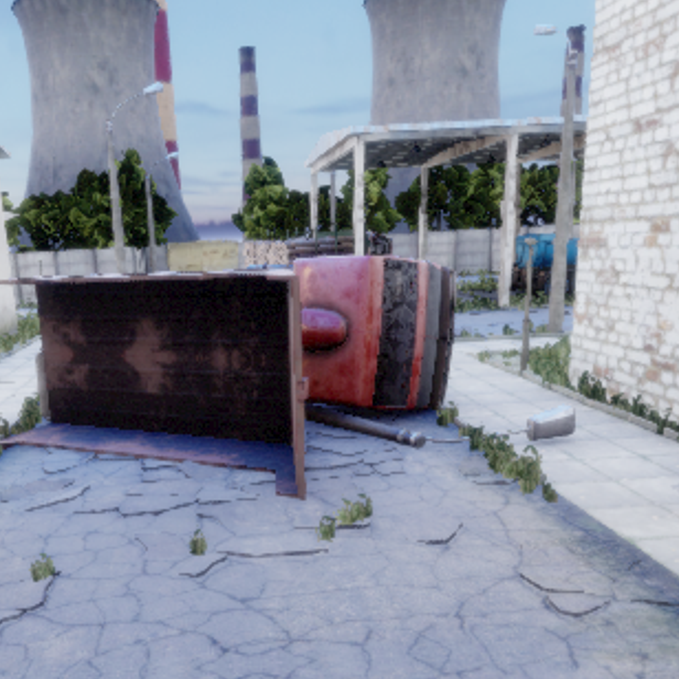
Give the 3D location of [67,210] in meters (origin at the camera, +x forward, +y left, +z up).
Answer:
(52.92, 21.03, 9.70)

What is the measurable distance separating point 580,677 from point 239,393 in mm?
7831

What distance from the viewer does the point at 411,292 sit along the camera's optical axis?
14.0m

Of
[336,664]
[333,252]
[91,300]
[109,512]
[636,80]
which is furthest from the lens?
[333,252]

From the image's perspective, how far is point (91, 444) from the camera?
40.5 feet

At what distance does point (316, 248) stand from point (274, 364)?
954 inches

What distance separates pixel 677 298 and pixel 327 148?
27.1 m

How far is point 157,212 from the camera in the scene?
5677 cm

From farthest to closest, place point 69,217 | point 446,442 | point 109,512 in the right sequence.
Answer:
point 69,217 > point 446,442 > point 109,512

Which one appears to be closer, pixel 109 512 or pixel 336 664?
pixel 336 664

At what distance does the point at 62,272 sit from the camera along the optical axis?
1903 inches

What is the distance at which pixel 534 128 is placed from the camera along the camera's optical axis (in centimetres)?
3470

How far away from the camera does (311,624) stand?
6526mm

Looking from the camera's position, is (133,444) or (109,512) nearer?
(109,512)

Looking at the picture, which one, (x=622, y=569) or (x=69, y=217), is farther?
(x=69, y=217)

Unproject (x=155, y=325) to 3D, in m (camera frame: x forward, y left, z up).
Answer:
(12.84, 3.47, 0.23)

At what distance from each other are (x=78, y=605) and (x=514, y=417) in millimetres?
9898

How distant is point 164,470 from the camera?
36.4 ft

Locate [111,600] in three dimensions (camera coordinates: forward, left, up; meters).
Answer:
(6.87, 2.41, -2.75)

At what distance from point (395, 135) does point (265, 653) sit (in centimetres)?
2998

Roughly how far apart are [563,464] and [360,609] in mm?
5731

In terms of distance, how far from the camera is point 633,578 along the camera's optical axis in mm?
7572

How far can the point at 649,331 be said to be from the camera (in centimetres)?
1439
